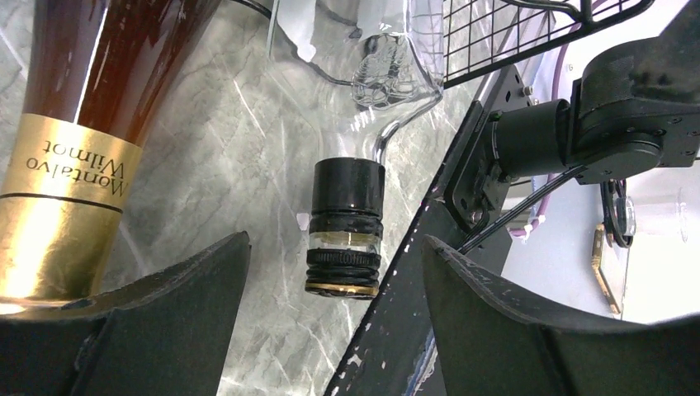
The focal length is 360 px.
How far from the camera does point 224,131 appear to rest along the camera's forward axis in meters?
0.171

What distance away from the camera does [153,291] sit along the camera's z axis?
85 mm

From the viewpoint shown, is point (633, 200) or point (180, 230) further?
point (633, 200)

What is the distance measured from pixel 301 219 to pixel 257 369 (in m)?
0.078

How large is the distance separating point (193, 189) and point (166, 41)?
0.067 m

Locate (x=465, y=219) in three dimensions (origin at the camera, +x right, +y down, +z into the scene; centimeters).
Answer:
(9.6, 1.6, 29.3)

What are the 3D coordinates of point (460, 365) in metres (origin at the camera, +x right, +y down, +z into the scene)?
(0.030, 0.045, 0.095)

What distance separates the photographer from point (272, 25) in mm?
146

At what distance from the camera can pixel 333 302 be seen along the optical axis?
0.683 feet

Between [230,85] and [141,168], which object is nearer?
[141,168]

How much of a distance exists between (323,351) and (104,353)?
153 mm

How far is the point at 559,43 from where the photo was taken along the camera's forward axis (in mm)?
147

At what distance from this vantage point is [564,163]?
284mm

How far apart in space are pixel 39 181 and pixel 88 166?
11mm

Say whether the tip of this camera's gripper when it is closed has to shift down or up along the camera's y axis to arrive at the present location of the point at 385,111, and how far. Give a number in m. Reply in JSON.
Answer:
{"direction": "up", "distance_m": 0.053}

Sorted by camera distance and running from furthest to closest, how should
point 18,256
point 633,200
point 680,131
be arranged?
point 633,200
point 680,131
point 18,256

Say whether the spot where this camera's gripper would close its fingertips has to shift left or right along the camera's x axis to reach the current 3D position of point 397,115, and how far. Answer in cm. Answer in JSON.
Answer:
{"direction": "right", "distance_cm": 2.6}

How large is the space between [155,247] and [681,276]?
35.33 inches

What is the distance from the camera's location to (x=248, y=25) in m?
0.183

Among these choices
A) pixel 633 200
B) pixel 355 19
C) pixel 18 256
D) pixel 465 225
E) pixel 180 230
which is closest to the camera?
pixel 18 256

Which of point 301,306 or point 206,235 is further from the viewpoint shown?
point 301,306

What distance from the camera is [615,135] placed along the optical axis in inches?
9.45

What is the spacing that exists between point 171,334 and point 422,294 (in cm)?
20.4

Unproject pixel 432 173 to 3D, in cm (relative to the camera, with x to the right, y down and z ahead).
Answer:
(6.5, -2.1, 28.1)

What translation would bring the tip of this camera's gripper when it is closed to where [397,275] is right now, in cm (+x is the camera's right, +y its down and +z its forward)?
(3.9, 3.5, 9.6)

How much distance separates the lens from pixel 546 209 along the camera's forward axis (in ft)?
1.410

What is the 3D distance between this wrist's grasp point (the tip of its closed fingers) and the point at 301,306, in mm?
63
